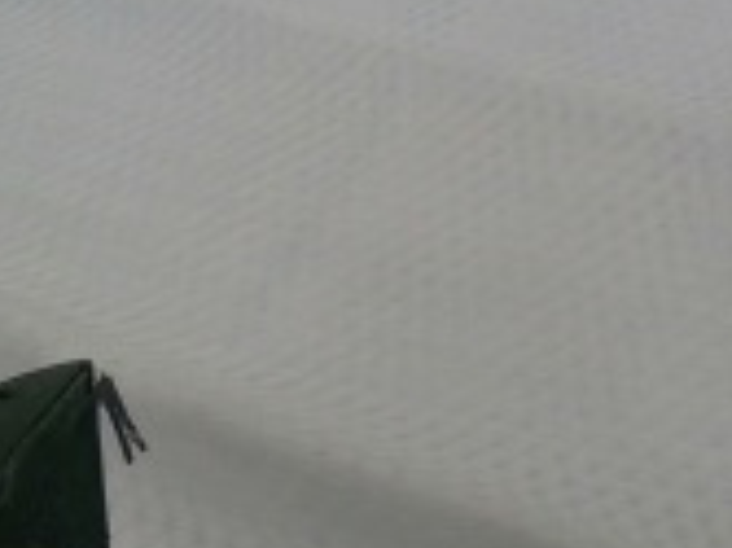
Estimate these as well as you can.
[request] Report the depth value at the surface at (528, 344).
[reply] 21.8 cm
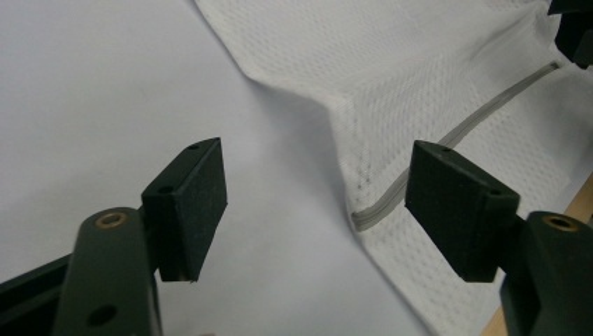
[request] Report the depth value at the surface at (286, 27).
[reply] 22.9 cm
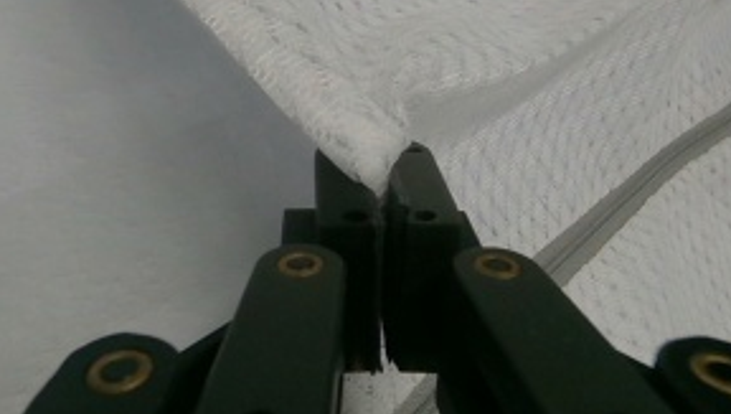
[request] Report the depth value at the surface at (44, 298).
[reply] 9.6 cm
